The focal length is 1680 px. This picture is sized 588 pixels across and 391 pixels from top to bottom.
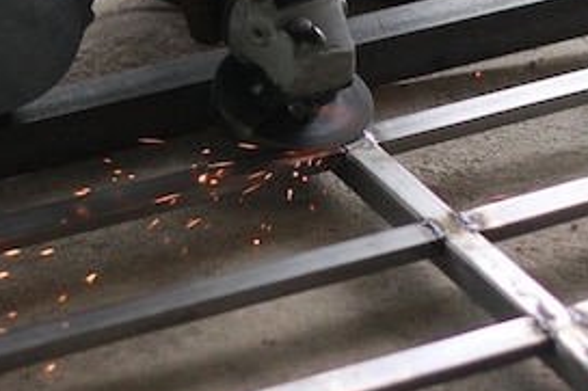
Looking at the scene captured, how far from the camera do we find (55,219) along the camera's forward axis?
127 cm

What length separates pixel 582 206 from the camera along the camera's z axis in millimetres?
1252

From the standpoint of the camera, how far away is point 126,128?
1433 millimetres

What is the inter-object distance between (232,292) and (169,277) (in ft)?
0.38

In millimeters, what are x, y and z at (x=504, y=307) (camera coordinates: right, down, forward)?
(148, 79, 1183)

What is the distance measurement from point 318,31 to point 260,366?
0.25 metres

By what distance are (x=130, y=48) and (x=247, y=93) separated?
31cm

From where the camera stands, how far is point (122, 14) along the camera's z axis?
5.53ft

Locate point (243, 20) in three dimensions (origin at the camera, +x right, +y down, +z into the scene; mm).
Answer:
(-38, -131, 1252)

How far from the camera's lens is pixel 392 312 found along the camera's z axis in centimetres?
124

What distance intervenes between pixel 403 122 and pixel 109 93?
252 mm

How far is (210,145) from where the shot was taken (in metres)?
1.46

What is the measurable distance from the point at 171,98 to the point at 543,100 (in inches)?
12.4

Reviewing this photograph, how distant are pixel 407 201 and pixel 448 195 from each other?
10 centimetres

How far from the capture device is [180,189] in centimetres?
131

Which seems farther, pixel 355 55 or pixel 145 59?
pixel 145 59

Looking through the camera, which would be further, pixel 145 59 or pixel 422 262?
pixel 145 59

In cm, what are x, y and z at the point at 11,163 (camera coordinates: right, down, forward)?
(-23, -3, 140)

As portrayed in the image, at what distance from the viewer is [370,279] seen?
4.20 feet

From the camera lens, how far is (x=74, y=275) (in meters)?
1.30

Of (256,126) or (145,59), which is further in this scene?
(145,59)
